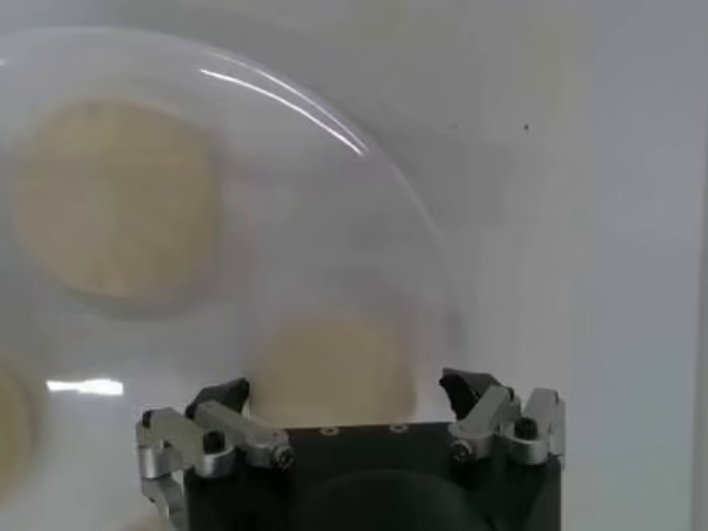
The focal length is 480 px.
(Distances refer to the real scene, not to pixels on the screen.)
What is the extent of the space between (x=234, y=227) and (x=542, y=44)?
217mm

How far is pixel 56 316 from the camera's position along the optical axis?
190 mm

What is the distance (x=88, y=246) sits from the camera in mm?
193

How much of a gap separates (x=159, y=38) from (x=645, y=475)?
0.377 metres

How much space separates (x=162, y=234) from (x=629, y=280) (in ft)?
0.929

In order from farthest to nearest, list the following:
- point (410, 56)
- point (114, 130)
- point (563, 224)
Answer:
point (563, 224)
point (410, 56)
point (114, 130)

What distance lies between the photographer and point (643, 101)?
32.0 cm

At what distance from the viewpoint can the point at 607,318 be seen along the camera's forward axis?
1.007 feet

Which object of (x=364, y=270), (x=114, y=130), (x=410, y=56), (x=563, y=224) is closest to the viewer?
(x=114, y=130)

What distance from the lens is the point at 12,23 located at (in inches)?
7.46

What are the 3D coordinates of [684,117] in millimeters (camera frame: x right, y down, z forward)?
(221, -99, 334)

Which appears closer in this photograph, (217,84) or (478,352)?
(217,84)

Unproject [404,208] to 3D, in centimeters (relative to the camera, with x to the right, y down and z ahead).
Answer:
(2.5, -2.8, 24.1)

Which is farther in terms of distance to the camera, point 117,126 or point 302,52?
point 302,52

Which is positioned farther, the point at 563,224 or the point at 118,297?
the point at 563,224

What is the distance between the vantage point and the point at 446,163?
265 millimetres

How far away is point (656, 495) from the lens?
0.320m

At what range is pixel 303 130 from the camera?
0.225 m

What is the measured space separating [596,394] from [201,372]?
9.44 inches

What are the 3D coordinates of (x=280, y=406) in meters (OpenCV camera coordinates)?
(-0.039, 0.073, 0.244)

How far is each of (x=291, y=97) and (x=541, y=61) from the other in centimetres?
16.2

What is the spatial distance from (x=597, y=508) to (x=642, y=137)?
237 mm

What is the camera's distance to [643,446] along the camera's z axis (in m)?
0.316
